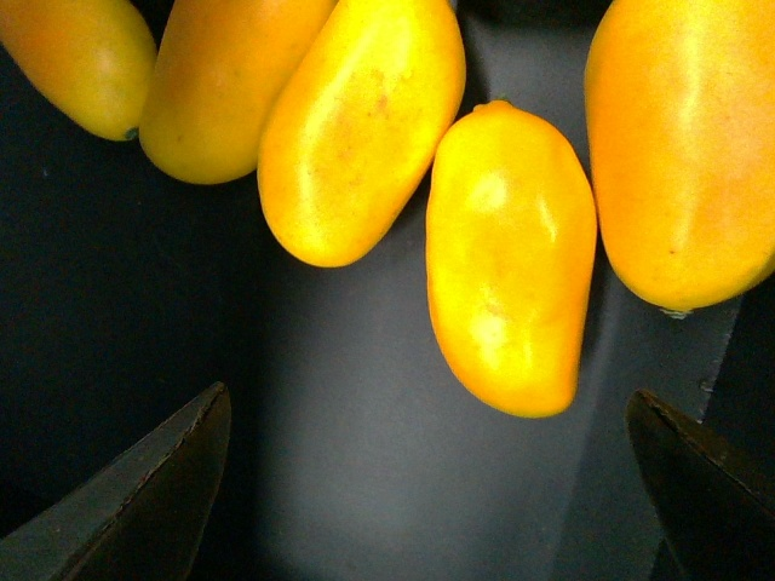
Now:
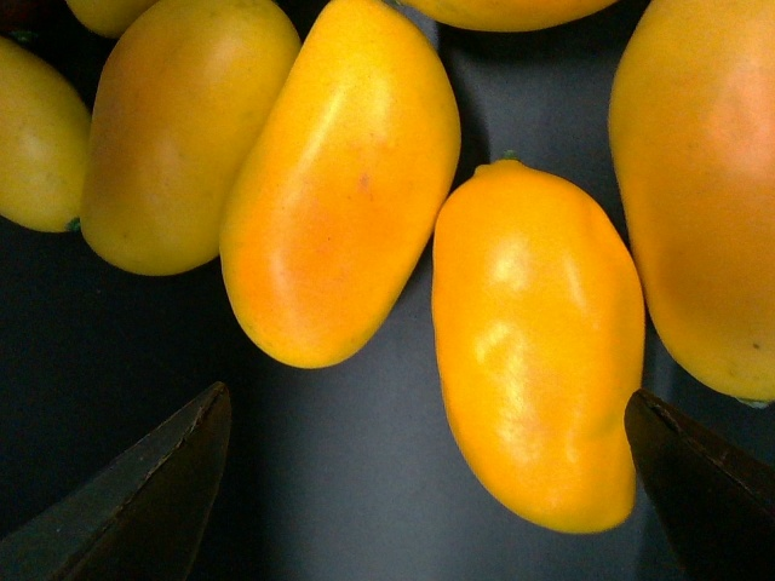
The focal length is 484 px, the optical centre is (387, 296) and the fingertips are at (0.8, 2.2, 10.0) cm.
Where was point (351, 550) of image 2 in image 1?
[336, 448]
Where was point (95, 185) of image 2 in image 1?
[157, 96]
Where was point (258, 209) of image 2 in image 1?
[294, 119]
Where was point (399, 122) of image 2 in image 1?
[415, 58]
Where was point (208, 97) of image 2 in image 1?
[264, 25]
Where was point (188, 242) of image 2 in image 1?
[231, 152]
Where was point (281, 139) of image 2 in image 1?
[320, 63]
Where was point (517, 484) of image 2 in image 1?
[482, 374]
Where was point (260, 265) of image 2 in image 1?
[290, 166]
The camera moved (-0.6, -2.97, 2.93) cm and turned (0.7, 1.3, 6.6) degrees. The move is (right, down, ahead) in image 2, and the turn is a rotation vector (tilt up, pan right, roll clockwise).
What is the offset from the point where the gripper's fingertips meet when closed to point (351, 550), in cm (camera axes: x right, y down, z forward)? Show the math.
Same point in image 1: (336, 448)
Lens distortion: small
Without the rotation = (336, 448) rotated by (-0.7, -1.3, -6.6) degrees = (343, 460)
Parallax in y = 460 − 550 = -90 px
Pixels from centre = 460 − 296 = 164 px
Depth = (focal length × move down − pixels from centre × move ahead) ÷ parallax = (484 × (-2.97) − 164 × 2.93) ÷ (-90) = (-1437.48 − 480.52) ÷ (-90) = -1918 ÷ (-90) = 21.3 cm
Right of the camera = (x − centre x) × depth ÷ focal length = (351 − 387) × 21.3 ÷ 484 = -1.6 cm
Down from the camera = (y − centre y) × depth ÷ focal length = (550 − 296) × 21.3 ÷ 484 = 11.2 cm
From the fingertips = (right, down, depth) − fingertips = (-1.6, 11.2, 21.3) − (0.8, 2.2, 10.0) = (-2.4, 9.0, 11.3) cm
Would closing now pinch that exact spot? no
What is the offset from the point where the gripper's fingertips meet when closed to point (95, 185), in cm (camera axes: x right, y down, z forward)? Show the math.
Same point in image 1: (157, 96)
Lens distortion: small
Without the rotation = (157, 96) rotated by (-0.7, -1.3, -6.6) degrees = (123, 129)
Parallax in y = 129 − 185 = -56 px
Pixels from centre = 129 − 296 = -167 px
Depth = (focal length × move down − pixels from centre × move ahead) ÷ parallax = (484 × (-2.97) − (-167) × 2.93) ÷ (-56) = (-1437.48 − (-489.31)) ÷ (-56) = -948.17 ÷ (-56) = 16.9 cm
Right of the camera = (x − centre x) × depth ÷ focal length = (95 − 387) × 16.9 ÷ 484 = -10.2 cm
Down from the camera = (y − centre y) × depth ÷ focal length = (185 − 296) × 16.9 ÷ 484 = -3.9 cm
From the fingertips = (right, down, depth) − fingertips = (-10.2, -3.9, 16.9) − (0.8, 2.2, 10.0) = (-11.0, -6.1, 6.9) cm
Would closing now pinch that exact spot? no
